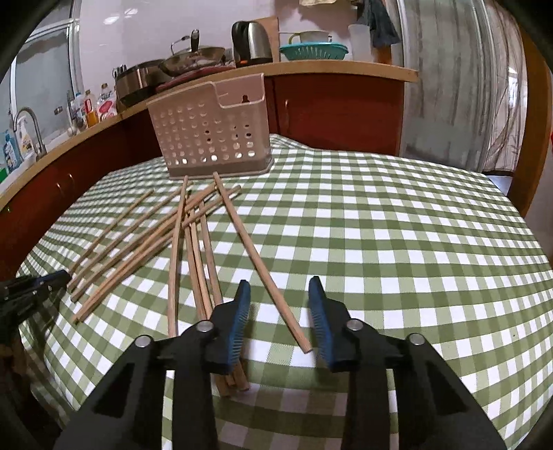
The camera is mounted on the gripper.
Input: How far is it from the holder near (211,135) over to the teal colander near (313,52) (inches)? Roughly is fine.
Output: They're about 27 inches apart.
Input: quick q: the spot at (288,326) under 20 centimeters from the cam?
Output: yes
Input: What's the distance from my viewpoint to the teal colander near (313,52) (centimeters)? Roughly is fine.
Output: About 59 centimeters from the camera.
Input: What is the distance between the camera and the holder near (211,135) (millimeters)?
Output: About 263 millimeters.
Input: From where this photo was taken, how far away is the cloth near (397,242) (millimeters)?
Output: 171 millimeters from the camera.
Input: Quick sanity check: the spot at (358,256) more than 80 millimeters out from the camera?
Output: yes
